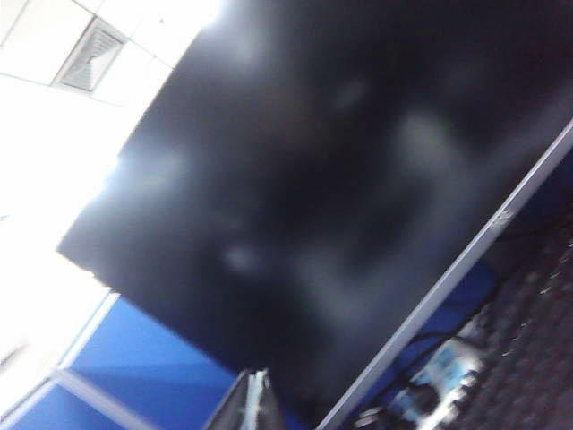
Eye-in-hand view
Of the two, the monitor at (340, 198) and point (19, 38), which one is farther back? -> point (19, 38)
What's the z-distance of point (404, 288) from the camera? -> 43.4 cm
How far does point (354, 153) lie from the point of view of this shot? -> 41.1 cm
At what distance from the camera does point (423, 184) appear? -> 41.6 cm
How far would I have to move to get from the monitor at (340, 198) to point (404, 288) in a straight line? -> 11.9 cm
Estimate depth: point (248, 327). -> 44.5 cm
